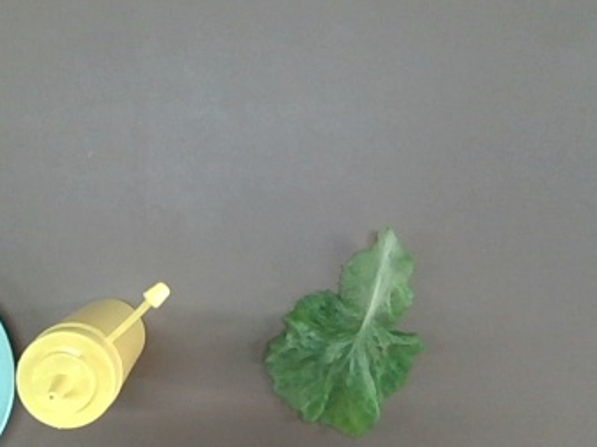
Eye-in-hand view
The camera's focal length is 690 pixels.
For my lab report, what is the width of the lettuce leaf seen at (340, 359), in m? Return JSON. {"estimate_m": 0.143}
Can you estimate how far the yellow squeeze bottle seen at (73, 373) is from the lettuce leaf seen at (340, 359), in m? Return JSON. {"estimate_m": 0.248}
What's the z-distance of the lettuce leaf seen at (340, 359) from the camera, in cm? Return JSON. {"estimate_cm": 56.9}
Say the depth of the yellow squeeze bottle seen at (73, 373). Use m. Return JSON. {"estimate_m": 0.408}
